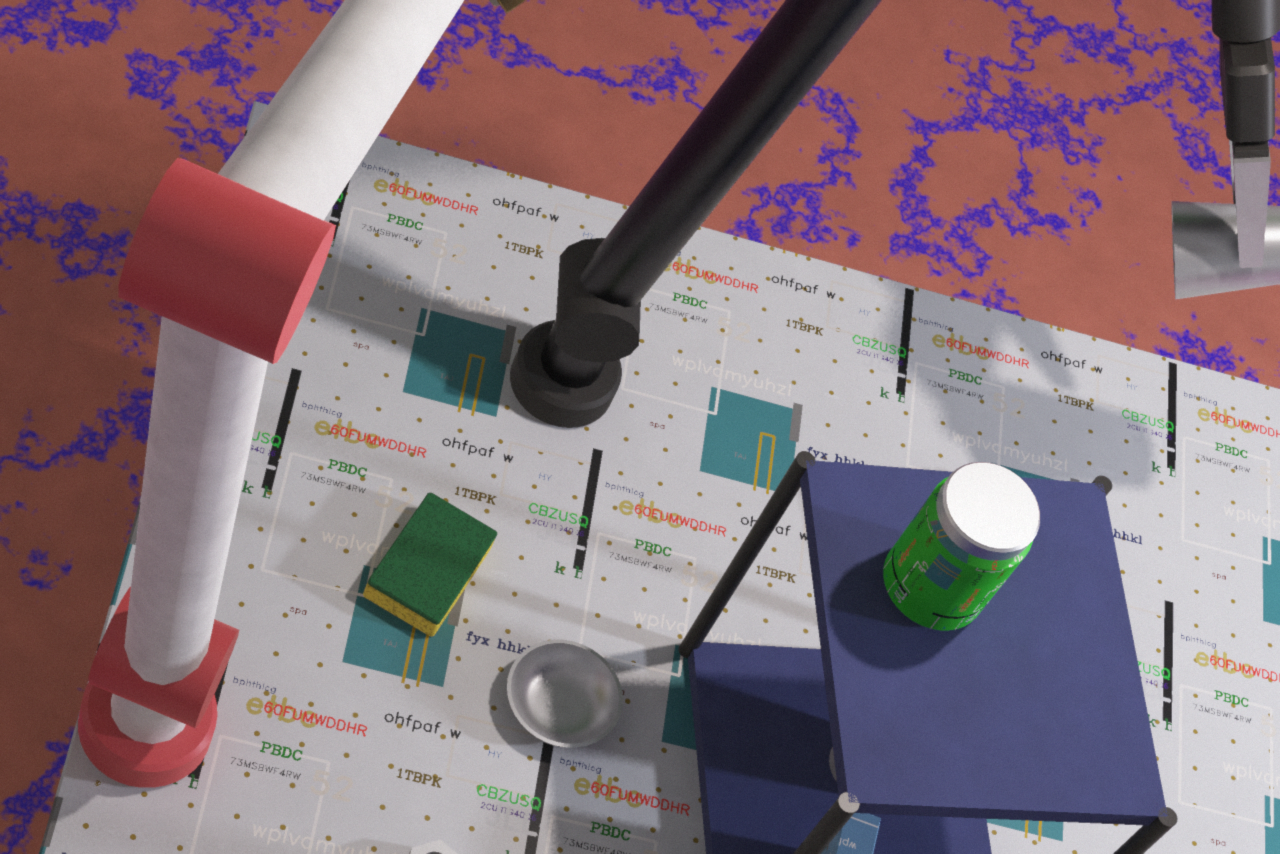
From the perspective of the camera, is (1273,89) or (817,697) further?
(817,697)

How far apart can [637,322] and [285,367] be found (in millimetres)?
288

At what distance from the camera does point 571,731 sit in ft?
6.433

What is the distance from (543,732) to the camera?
195.1cm

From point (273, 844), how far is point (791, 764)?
400 millimetres

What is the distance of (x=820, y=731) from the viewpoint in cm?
200.6

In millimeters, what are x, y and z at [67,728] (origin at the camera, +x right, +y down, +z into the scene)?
(-562, 296, 2559)

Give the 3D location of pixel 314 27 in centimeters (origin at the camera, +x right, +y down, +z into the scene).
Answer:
(-38.9, -47.8, 311.5)

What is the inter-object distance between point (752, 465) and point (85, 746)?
1.976ft

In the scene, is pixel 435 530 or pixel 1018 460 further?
pixel 1018 460

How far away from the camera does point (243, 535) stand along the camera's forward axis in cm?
197.8

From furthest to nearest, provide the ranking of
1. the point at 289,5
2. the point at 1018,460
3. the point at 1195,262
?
the point at 289,5
the point at 1018,460
the point at 1195,262

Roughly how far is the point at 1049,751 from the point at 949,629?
10.4 cm

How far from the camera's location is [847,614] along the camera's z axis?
1737mm

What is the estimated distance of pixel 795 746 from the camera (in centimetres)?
199.3

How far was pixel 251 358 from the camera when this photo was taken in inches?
50.52

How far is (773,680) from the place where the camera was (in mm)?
2019
